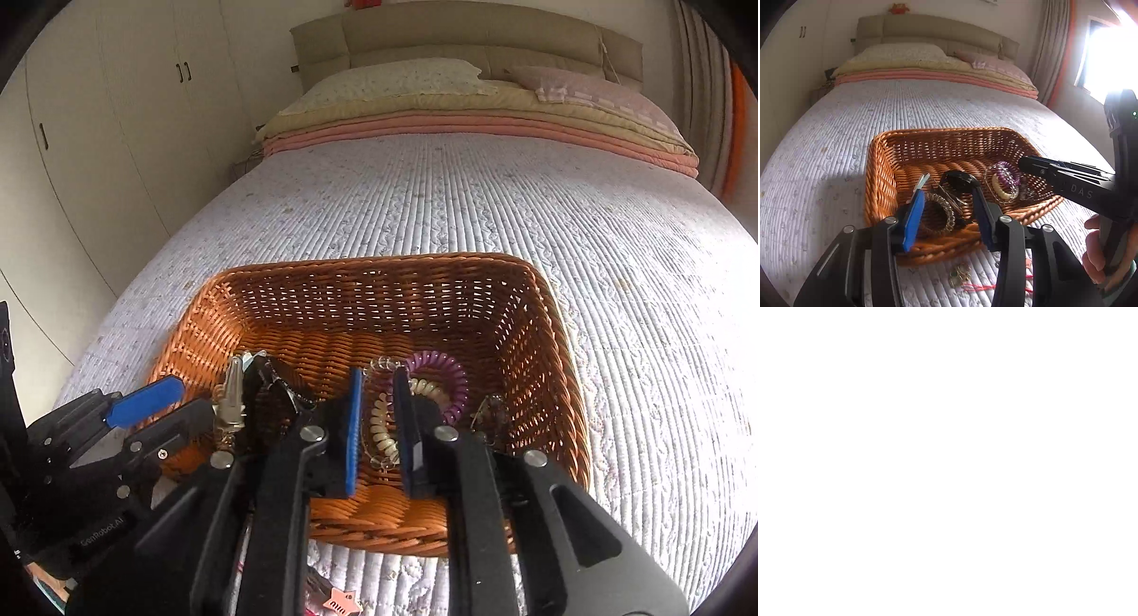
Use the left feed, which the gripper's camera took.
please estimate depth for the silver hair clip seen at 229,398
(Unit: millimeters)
The silver hair clip seen at 229,398 sits about 169 millimeters away.
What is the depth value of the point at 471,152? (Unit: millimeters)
It's about 603 millimeters away.
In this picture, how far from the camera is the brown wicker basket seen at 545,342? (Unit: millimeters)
153 millimeters from the camera.
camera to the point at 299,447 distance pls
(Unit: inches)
Somewhere near 2.9 inches.
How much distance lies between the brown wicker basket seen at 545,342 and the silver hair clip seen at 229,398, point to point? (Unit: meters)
0.203 meters or so.
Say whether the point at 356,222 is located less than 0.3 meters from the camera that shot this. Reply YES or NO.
NO
